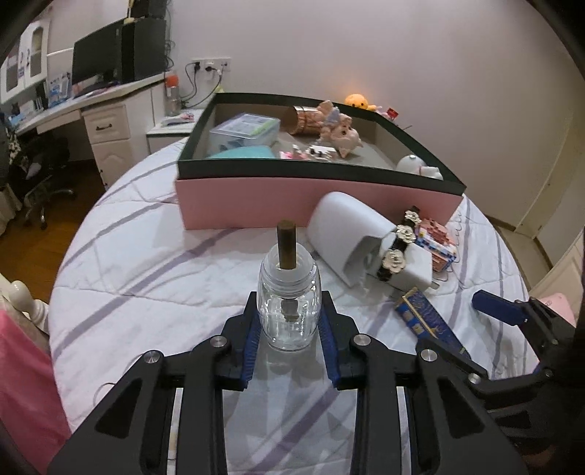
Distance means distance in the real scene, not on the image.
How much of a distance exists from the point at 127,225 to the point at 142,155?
3.624 ft

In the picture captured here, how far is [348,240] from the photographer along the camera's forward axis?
0.140 meters

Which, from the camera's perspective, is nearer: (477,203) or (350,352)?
(350,352)

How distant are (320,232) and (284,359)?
0.087 meters

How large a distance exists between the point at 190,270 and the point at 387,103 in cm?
151.4

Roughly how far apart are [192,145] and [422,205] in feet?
0.717

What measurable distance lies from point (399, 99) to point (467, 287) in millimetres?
1443

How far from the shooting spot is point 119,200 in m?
0.175

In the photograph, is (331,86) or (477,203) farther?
(477,203)

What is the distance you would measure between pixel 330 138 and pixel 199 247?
0.737 feet

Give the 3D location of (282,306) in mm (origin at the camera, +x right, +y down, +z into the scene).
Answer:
(-2, 27, 90)

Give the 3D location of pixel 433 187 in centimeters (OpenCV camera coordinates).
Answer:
(14.0, -5.1, 18.0)

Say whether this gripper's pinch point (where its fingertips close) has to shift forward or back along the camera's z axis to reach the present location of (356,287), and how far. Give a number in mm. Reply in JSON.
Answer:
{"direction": "forward", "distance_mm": 22}

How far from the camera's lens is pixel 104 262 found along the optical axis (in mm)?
127

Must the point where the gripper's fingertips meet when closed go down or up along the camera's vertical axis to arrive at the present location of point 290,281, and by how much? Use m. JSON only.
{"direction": "up", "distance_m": 0.019}

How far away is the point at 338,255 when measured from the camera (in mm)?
148

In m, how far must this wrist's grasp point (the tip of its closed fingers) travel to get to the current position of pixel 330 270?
0.045

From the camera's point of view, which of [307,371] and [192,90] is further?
[192,90]

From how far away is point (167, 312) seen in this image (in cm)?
11.6

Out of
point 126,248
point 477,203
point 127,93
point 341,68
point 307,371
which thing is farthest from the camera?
point 477,203

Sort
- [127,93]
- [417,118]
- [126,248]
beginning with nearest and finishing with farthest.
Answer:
[126,248] < [127,93] < [417,118]

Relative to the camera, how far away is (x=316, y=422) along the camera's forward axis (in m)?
0.087

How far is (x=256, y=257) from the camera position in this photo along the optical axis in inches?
6.22

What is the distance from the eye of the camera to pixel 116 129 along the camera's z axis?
2.420 ft

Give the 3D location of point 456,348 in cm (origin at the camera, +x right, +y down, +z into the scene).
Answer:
(11.8, 7.6, 11.0)

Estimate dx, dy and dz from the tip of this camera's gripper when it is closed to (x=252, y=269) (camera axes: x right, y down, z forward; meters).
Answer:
(-0.023, -0.015, 0.020)

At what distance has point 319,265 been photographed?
6.35 inches
